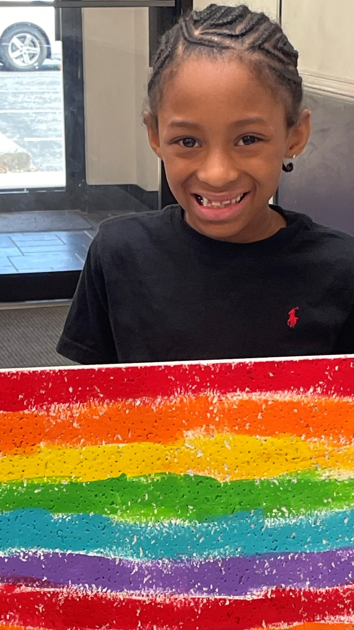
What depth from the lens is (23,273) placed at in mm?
4454

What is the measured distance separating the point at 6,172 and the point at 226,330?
3.50m

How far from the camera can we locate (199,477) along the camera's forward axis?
634mm

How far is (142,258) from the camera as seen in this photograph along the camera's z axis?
1.05m

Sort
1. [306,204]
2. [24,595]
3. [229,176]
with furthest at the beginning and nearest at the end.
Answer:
[306,204] → [229,176] → [24,595]

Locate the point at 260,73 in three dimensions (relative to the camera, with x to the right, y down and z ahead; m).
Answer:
(0.07, -0.19, 0.92)

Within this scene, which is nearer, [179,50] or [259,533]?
[259,533]

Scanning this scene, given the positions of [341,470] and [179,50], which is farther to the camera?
[179,50]

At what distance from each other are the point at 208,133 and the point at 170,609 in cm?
42

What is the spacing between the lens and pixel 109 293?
1.05 meters

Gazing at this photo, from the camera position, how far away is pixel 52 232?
4533mm

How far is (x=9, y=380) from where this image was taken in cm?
62

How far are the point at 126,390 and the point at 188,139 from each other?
0.35m

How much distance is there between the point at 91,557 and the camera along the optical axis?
24.7 inches

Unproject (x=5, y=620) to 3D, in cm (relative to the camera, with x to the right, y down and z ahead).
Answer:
(-10, 17, 63)

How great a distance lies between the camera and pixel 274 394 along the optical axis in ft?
2.11

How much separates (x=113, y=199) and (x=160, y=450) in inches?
156

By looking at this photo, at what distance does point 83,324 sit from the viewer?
108 centimetres

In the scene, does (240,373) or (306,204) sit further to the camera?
(306,204)

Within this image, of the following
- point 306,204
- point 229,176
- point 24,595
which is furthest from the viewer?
point 306,204

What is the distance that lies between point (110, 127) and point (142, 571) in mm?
3958

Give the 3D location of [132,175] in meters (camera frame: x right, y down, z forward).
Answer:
(-0.18, -0.56, 4.56)

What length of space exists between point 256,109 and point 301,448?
0.36 m
